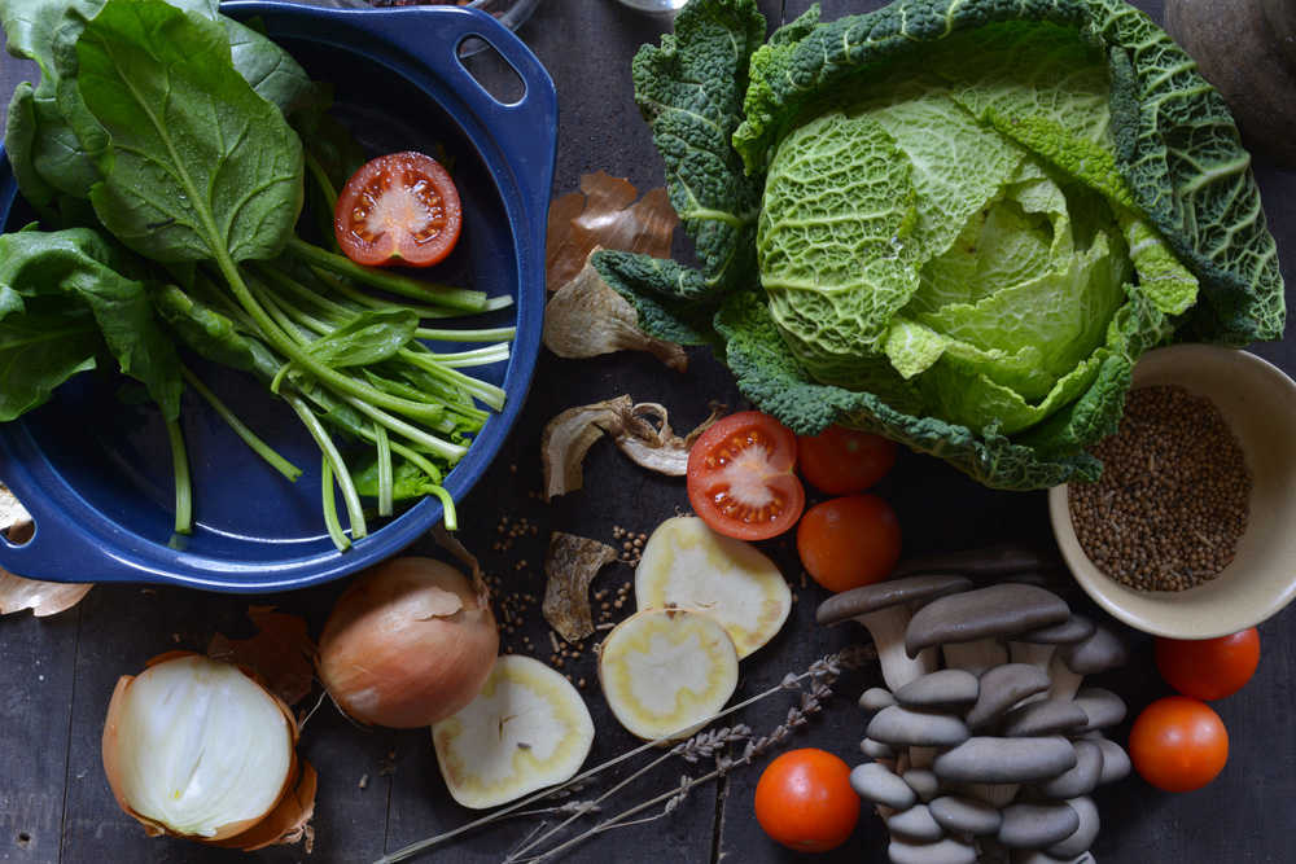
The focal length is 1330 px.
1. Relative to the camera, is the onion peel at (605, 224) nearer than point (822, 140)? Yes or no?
no
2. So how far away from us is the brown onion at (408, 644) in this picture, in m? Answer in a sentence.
Measured from the camera, the brown onion at (408, 644) is 0.509 m away.
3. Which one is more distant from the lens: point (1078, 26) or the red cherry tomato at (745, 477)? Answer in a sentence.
Between point (1078, 26) and the red cherry tomato at (745, 477), the one lying at greater depth is the red cherry tomato at (745, 477).
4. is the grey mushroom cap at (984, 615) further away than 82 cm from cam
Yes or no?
no
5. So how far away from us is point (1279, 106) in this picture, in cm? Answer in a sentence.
Point (1279, 106) has a depth from the camera of 46.7 cm.
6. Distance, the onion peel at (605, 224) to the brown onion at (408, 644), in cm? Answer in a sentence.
The Euclidean distance from the onion peel at (605, 224) to the brown onion at (408, 644) measures 18.7 cm.
